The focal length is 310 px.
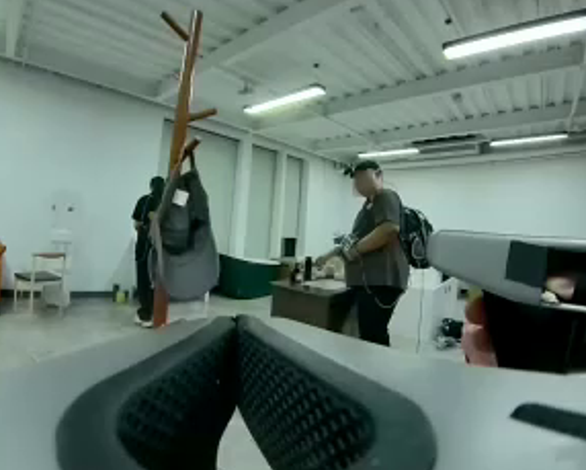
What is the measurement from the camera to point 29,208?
345.8 cm

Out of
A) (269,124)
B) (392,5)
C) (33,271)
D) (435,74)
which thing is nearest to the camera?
(392,5)

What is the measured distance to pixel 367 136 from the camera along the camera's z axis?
250.38 inches

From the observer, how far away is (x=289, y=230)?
23.284 ft

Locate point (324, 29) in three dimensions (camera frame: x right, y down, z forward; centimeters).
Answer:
(42.6, -222.9, 296.1)

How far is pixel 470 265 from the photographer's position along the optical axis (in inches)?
6.57

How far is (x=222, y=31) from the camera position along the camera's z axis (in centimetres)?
302.8

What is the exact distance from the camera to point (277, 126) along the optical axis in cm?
575.9

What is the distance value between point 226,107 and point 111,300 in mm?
3976

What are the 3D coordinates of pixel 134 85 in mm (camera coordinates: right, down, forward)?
(-2532, -2364, 4136)

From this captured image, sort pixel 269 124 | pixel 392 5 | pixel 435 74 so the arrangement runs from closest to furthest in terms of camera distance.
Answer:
pixel 392 5
pixel 435 74
pixel 269 124

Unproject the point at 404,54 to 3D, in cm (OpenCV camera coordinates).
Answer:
(150.4, -221.0, 347.2)

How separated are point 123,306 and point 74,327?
1.203 metres

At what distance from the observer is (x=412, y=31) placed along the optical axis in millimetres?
2975

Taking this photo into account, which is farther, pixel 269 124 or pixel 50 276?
pixel 269 124

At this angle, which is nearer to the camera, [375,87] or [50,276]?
[50,276]

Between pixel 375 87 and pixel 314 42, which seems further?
pixel 375 87

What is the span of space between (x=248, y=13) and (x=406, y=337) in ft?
15.076

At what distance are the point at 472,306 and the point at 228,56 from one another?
149.24 inches

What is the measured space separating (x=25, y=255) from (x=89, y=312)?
1262mm

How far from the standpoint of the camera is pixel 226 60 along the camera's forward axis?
3.250 meters

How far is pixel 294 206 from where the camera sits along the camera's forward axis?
7.068 metres

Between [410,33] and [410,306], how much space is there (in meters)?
3.472
